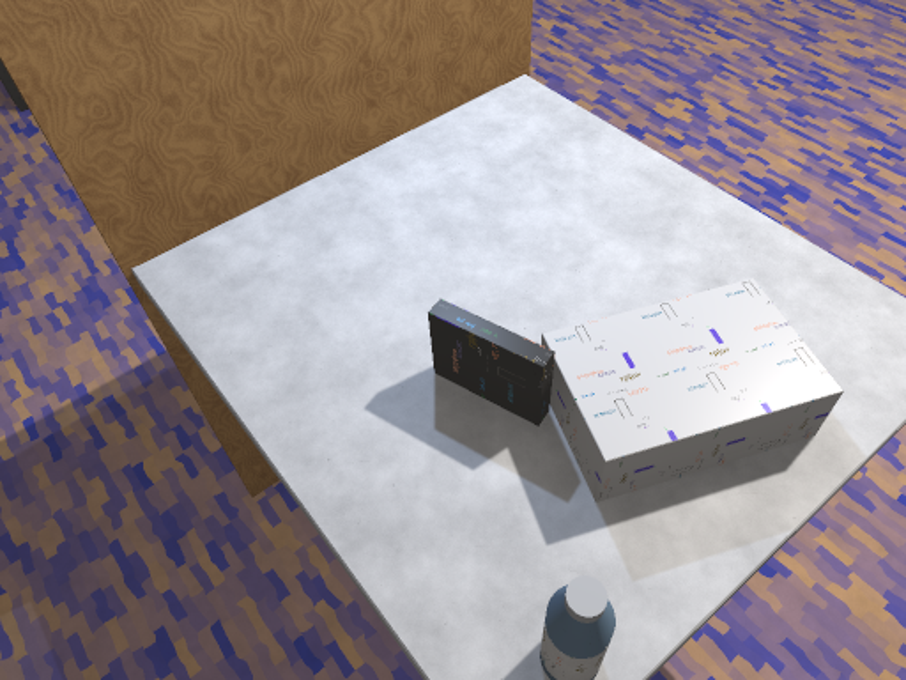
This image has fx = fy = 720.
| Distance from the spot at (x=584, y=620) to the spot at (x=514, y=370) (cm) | 28.2 |
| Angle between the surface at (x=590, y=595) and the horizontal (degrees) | 0 |
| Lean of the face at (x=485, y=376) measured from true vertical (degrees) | 0 |
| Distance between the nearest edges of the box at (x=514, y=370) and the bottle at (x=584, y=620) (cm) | 21.3 |
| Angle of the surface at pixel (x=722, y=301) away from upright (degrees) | 90 |
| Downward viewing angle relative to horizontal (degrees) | 51 |
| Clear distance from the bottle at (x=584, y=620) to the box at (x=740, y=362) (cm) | 12.6 |
